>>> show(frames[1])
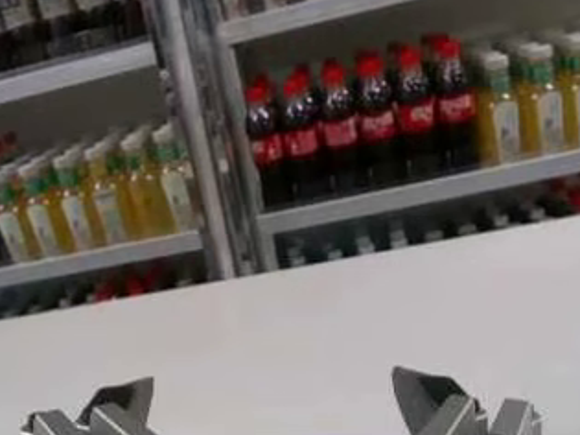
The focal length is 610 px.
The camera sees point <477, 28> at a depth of 140 centimetres.
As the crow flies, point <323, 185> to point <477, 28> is 55 centimetres.
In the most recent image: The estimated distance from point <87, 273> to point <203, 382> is 105 centimetres.
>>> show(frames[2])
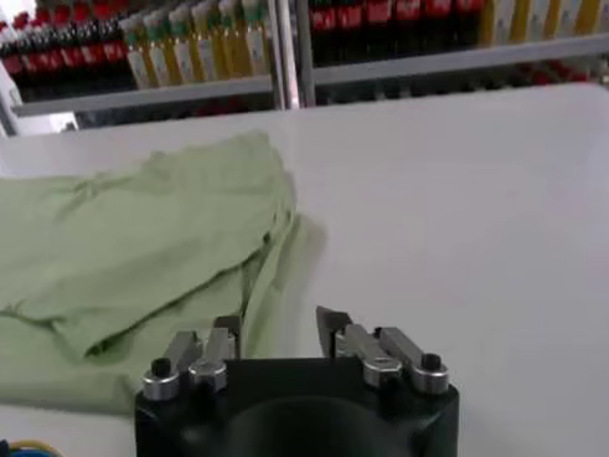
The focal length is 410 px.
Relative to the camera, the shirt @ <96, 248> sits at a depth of 38 centimetres.
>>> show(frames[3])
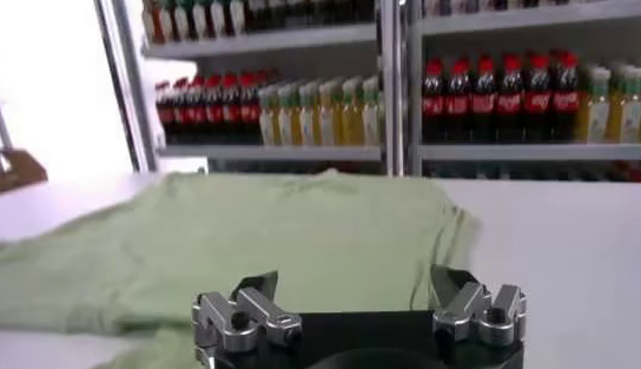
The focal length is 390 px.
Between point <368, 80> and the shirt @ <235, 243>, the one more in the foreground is the shirt @ <235, 243>.
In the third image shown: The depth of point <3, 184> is 260 centimetres.
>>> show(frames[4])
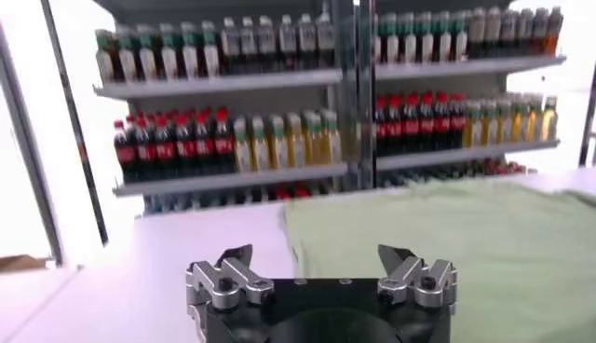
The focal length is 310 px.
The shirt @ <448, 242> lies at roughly 46 centimetres from the camera.
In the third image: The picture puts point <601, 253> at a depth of 40 centimetres.
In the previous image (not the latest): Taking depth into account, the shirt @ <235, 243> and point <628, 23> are 138 centimetres apart.
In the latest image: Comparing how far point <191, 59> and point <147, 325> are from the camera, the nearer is point <147, 325>.
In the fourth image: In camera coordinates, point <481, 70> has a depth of 126 centimetres.
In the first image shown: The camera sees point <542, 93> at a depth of 110 centimetres.
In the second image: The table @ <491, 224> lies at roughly 37 centimetres from the camera.
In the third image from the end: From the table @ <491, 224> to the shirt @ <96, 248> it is 37 centimetres.
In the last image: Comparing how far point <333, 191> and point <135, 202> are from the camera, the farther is point <135, 202>.
